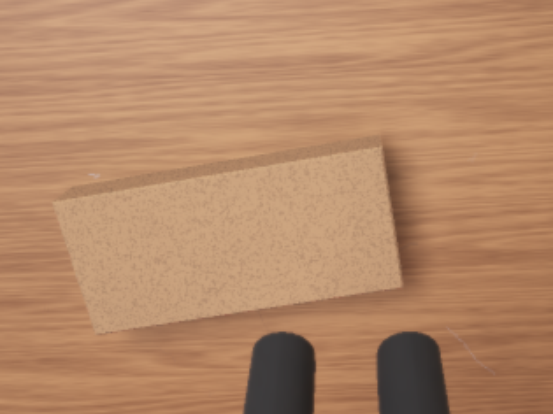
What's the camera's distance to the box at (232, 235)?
approx. 230 millimetres
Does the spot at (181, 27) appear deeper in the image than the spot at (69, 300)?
nope
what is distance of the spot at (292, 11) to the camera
approx. 225 millimetres
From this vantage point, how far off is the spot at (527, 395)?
approx. 261 millimetres
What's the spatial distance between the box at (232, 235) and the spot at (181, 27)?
approx. 71 millimetres
